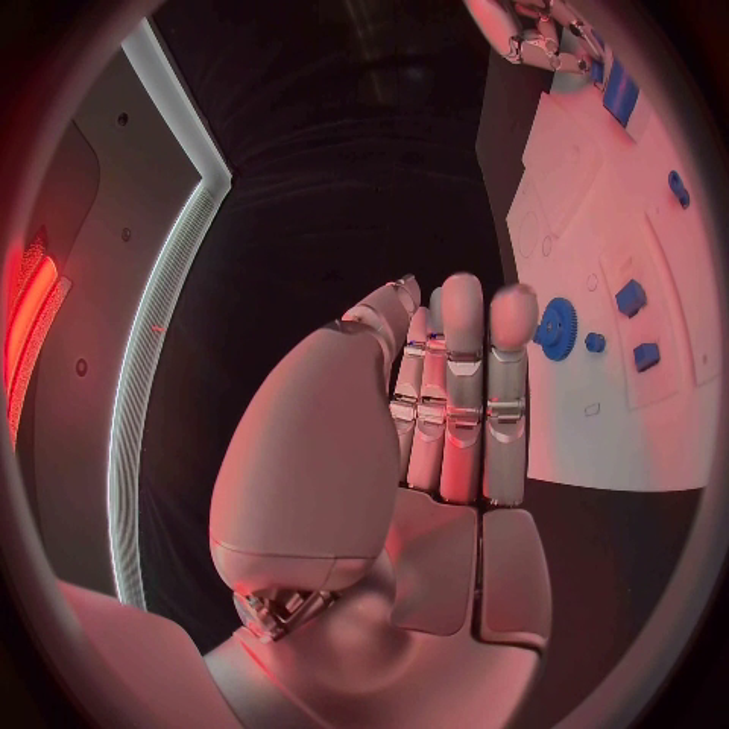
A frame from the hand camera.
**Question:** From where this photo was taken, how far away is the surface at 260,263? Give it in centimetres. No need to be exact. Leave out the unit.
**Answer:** 95

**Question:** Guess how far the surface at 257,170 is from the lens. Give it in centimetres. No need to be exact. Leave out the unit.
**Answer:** 129

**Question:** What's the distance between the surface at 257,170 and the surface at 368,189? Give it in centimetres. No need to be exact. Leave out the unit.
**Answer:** 116

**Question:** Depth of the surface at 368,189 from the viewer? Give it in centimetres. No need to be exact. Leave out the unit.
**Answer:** 90

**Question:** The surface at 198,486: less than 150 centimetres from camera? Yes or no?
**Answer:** yes

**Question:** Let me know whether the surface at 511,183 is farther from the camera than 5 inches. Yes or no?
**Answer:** yes

